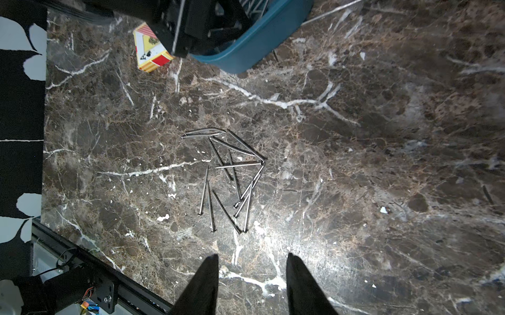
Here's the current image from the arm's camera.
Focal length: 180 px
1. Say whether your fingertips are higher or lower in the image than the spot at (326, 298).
higher
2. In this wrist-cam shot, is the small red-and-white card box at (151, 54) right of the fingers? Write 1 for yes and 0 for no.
0
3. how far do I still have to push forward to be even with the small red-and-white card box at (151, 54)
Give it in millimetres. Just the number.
269
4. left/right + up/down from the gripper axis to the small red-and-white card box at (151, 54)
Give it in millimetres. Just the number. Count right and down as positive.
[-165, -105]
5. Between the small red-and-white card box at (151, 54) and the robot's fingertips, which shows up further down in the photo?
the robot's fingertips
